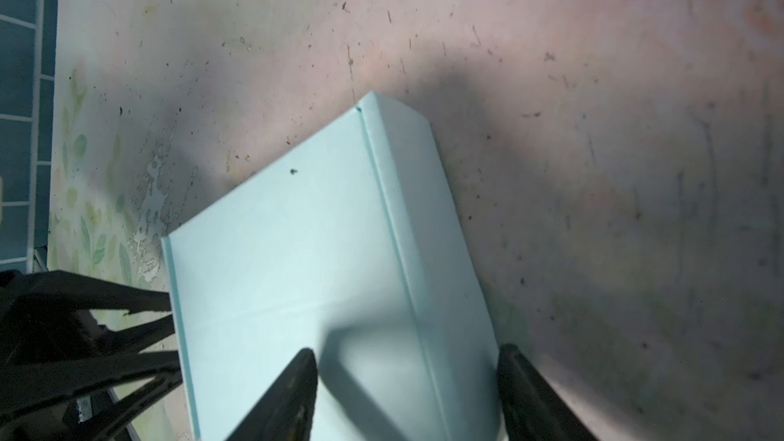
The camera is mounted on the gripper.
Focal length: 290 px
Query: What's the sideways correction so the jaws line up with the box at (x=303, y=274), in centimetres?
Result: 3.4 left
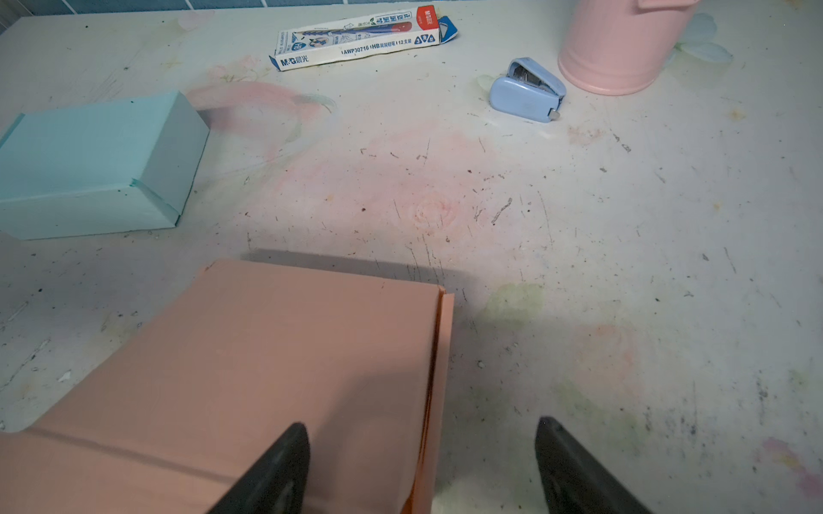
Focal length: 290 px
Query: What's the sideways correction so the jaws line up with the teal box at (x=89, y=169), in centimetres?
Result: 25.4 left
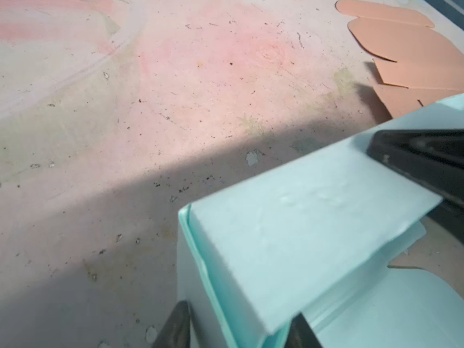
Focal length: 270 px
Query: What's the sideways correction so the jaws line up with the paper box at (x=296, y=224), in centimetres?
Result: 1.9 right
